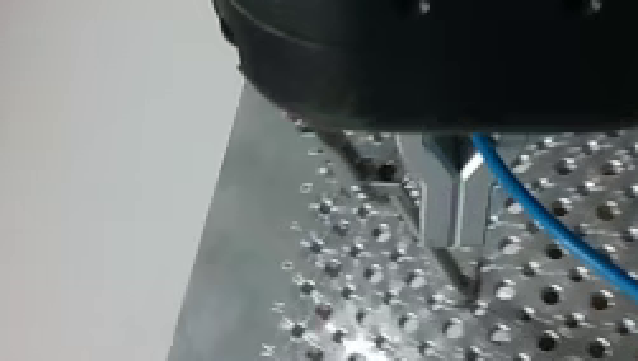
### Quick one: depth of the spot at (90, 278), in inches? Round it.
About 49 inches from the camera.

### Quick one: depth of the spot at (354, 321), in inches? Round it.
About 14 inches from the camera.

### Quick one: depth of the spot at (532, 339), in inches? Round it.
About 12 inches from the camera.

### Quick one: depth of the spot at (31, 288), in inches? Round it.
About 50 inches from the camera.

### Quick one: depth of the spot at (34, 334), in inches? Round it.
About 47 inches from the camera.

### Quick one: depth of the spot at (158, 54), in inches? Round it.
About 54 inches from the camera.

